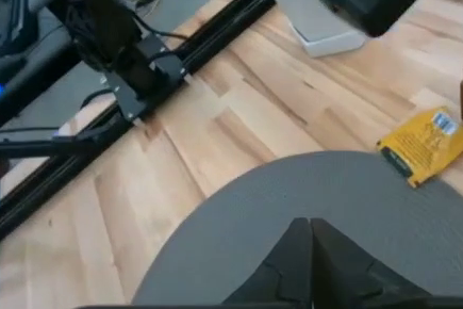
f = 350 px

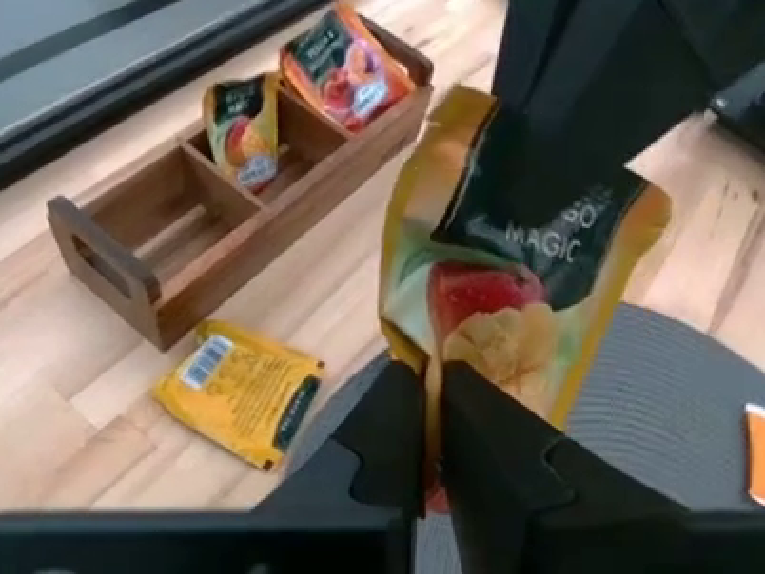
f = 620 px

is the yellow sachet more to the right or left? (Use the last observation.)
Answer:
Left
